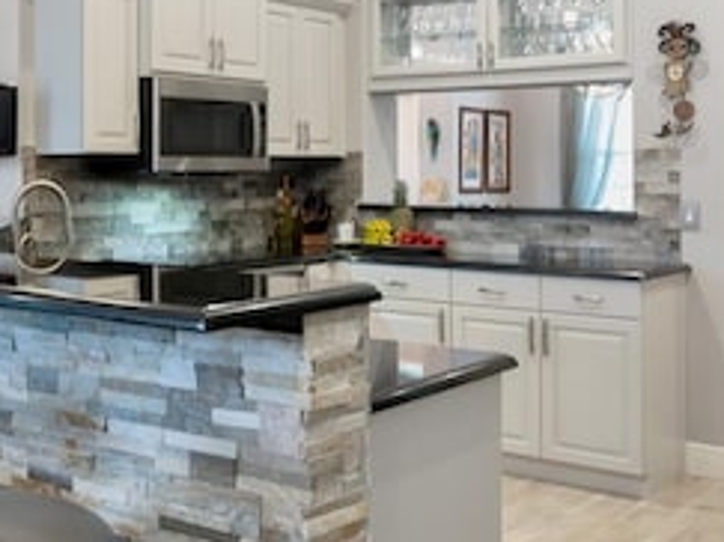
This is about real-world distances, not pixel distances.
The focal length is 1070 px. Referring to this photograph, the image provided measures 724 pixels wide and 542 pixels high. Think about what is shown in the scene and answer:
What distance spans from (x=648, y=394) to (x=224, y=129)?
7.21ft

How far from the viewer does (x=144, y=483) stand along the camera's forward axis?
1.97 m

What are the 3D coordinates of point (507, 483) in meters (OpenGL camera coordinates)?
(0.62, -0.92, -4.80)

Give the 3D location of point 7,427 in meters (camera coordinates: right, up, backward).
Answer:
(-0.75, -0.33, -2.22)

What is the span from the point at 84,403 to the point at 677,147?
3480 millimetres

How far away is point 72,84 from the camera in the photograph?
4.35m

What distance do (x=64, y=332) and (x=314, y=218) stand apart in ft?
13.0

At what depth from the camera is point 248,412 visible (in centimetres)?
180

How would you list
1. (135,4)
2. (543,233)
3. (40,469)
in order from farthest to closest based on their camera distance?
(543,233), (135,4), (40,469)

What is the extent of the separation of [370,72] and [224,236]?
1217 mm

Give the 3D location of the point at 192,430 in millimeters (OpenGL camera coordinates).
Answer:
(-302, -278, -1883)

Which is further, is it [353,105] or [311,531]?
[353,105]

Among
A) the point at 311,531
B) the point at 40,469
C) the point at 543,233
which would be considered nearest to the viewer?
the point at 311,531

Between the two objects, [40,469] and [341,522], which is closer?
[341,522]

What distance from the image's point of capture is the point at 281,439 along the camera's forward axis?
176cm

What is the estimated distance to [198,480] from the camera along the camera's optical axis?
1.88m

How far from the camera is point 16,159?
4341 millimetres

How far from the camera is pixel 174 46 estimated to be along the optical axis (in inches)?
185

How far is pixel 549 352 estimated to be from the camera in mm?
4689

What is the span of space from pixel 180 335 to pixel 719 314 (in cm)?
347

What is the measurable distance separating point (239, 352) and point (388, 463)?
394 millimetres

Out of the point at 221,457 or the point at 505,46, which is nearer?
the point at 221,457

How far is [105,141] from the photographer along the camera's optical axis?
4460 mm
